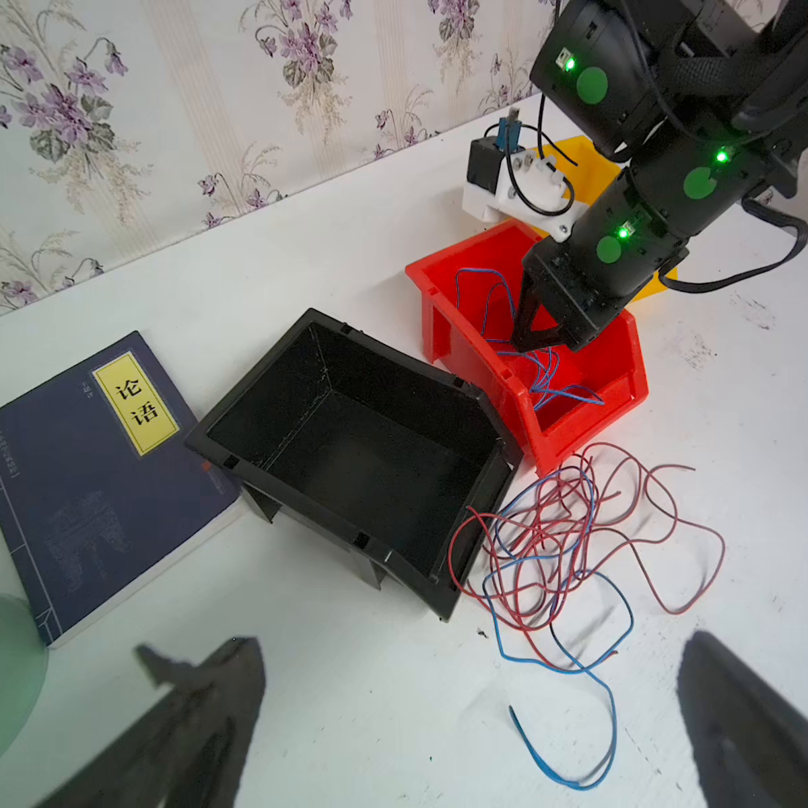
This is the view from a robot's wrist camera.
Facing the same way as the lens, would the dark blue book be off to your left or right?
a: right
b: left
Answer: b: left
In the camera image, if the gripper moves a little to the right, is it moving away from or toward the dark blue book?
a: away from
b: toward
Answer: a: away from
